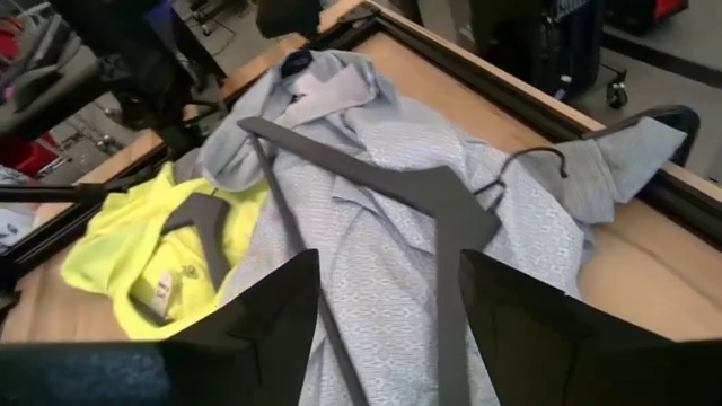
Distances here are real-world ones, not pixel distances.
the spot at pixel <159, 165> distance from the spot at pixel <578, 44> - 1.13 m
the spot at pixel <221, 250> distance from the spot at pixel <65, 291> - 0.31 m
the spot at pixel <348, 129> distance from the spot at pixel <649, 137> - 0.25 m
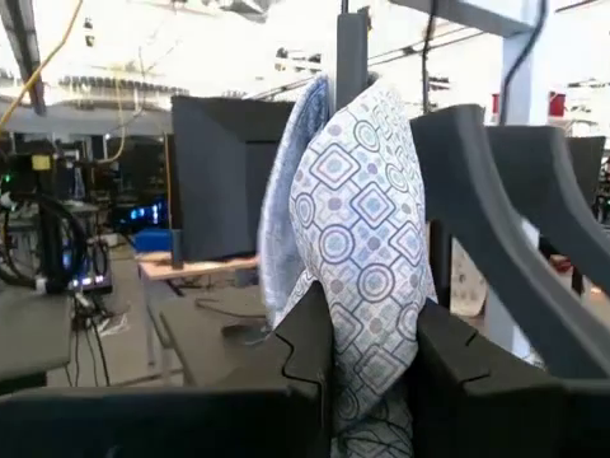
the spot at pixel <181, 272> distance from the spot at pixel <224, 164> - 1.44 m
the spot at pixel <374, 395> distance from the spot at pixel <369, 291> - 0.02 m
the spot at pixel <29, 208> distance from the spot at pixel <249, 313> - 0.65 m
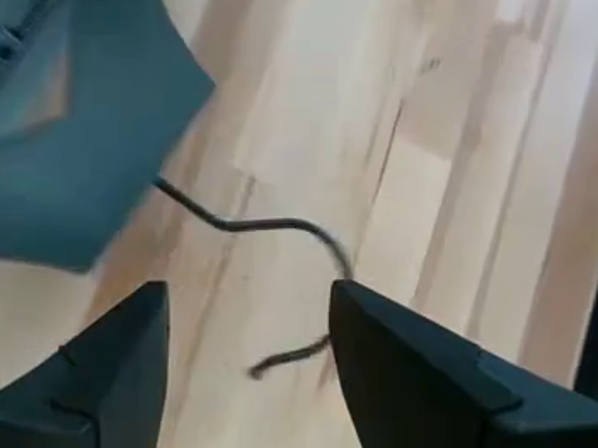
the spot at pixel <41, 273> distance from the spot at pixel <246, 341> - 0.11 m
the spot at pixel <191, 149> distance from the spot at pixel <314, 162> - 0.07 m
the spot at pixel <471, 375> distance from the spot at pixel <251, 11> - 0.27 m
